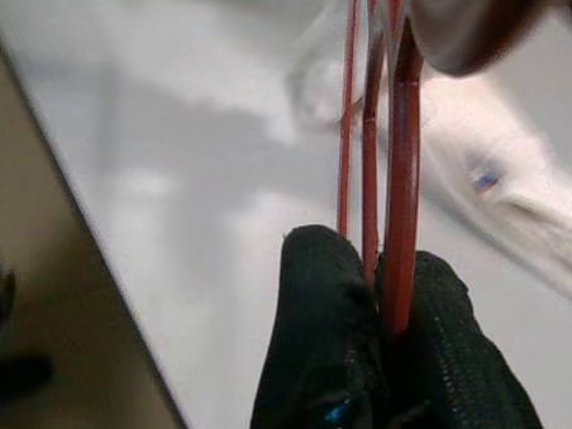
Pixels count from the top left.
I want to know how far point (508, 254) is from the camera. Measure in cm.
36.7 cm
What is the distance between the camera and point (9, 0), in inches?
13.0 in
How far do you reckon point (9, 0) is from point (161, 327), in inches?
9.1 in
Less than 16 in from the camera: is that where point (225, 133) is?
Yes
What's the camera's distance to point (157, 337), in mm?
242 mm
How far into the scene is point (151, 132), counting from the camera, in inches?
12.3 in
